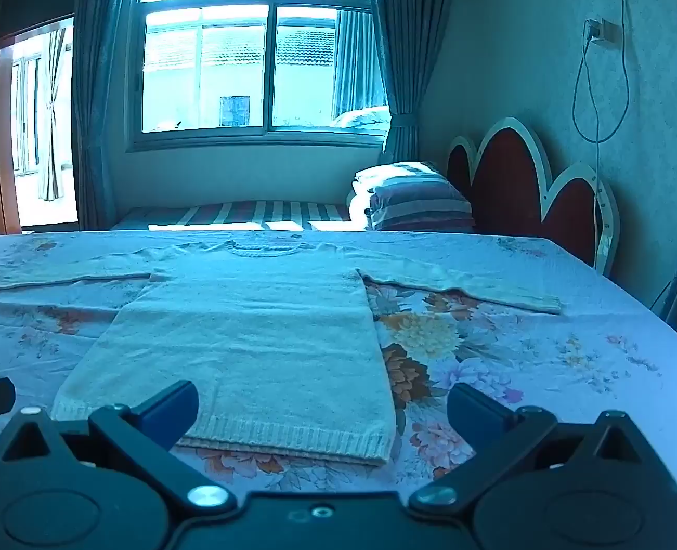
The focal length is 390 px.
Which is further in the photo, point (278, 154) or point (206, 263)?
point (278, 154)

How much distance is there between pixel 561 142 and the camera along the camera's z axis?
130.6 cm

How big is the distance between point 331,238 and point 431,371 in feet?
1.673

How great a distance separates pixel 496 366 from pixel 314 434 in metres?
0.252

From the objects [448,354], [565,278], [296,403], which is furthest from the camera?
[565,278]

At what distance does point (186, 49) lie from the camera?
2.006 metres

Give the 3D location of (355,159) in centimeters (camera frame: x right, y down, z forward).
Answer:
(10.8, -70.4, 228.4)

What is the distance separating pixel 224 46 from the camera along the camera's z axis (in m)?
2.043

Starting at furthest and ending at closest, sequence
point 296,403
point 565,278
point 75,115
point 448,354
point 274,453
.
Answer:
point 75,115
point 565,278
point 448,354
point 296,403
point 274,453

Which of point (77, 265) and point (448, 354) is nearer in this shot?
point (448, 354)

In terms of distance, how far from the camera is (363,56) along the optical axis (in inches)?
86.81

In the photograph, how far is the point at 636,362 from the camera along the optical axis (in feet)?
1.474

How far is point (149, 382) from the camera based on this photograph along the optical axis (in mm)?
370

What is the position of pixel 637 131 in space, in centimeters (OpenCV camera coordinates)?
(95.0, -46.9, 89.1)

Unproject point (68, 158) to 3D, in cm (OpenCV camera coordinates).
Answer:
(-282.4, -127.7, 322.1)

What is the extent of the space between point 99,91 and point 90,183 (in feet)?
1.834

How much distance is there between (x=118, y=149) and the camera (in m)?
2.011

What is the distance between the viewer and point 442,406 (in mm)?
379

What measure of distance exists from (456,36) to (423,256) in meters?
1.893

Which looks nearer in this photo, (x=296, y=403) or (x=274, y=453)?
(x=274, y=453)

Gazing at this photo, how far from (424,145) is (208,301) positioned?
2.017 meters

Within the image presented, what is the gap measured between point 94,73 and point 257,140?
3.596 feet

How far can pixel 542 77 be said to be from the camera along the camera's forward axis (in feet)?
4.436
